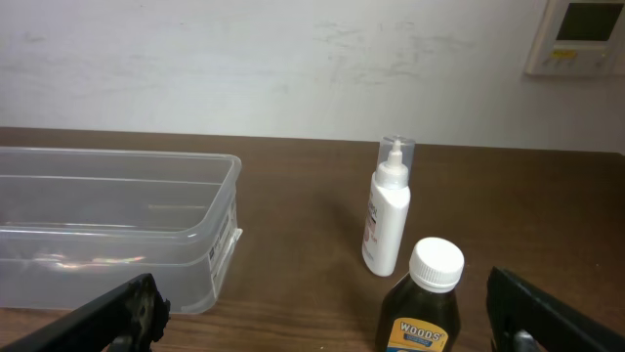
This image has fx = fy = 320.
### gripper pushed 200 millimetres where it points... still short of the container seen at [115, 214]? Reply YES or NO.
YES

### Relative to my gripper, is the container seen at [115, 214] on the left or the right? Use a full sentence.
In this image, the container seen at [115, 214] sits on the gripper's left.

### Say how far the tool tip is from the bottle seen at [389, 197]. Use a full sentence.
Measured from the fingertips, the bottle seen at [389, 197] is 198 millimetres away.

